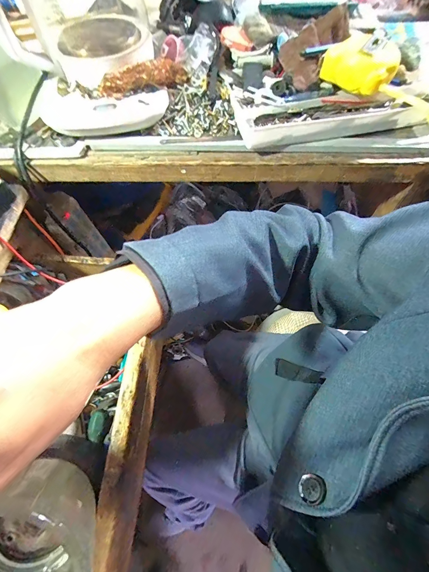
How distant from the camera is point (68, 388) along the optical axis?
134 mm

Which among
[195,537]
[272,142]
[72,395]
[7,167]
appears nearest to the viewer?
[72,395]

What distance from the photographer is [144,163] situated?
0.381 m

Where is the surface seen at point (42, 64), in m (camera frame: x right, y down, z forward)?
(-0.220, -0.284, 0.362)

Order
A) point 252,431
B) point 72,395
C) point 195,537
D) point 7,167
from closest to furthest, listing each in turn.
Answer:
1. point 72,395
2. point 7,167
3. point 252,431
4. point 195,537

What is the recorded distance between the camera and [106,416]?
16.26 inches

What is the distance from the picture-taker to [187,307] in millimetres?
188

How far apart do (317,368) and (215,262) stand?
35.3cm

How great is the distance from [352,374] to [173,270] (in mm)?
156

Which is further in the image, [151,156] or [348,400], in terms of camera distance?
[151,156]

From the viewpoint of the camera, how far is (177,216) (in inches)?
28.44

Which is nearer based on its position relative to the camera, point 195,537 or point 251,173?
point 251,173

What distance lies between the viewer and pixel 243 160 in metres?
0.374

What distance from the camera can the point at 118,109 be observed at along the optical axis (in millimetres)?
373

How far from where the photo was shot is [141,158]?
383 millimetres

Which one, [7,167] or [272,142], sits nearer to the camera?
[272,142]

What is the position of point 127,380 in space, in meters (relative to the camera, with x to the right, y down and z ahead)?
(-0.108, 0.118, 0.352)

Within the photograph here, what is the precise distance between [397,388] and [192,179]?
0.341 metres

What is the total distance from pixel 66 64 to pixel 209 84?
19.4cm

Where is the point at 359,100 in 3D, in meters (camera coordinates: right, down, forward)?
(0.192, -0.246, 0.376)

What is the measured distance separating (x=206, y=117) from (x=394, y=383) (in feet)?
1.252

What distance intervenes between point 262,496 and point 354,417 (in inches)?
12.75

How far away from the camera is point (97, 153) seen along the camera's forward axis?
1.274ft
